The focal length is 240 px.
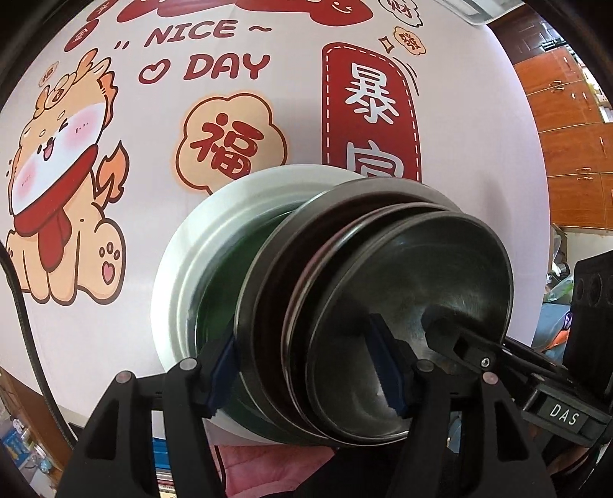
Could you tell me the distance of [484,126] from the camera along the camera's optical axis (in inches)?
8.25

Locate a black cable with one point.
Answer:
[23, 307]

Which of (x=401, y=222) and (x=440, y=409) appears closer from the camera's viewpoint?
(x=440, y=409)

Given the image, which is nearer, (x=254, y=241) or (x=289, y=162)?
(x=254, y=241)

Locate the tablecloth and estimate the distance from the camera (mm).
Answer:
[153,192], 137 mm

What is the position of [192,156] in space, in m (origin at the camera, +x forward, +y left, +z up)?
(0.141, 0.080, 0.073)

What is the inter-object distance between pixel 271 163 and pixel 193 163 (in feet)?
0.184

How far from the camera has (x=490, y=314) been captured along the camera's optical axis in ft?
0.326

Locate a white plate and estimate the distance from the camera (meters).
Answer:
[180,268], 0.127 meters

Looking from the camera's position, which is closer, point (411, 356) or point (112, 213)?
point (411, 356)

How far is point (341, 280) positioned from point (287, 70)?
18.0 centimetres

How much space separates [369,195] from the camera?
10.2 cm

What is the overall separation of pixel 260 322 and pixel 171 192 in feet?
0.372

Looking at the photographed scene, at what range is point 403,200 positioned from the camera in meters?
0.105

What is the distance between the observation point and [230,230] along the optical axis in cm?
13.1

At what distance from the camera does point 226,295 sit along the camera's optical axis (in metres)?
0.129

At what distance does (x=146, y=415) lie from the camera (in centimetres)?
5.6

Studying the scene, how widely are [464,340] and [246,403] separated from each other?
135 millimetres

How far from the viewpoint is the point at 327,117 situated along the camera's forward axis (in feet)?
0.530

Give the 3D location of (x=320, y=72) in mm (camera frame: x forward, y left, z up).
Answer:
(156, -13, 161)
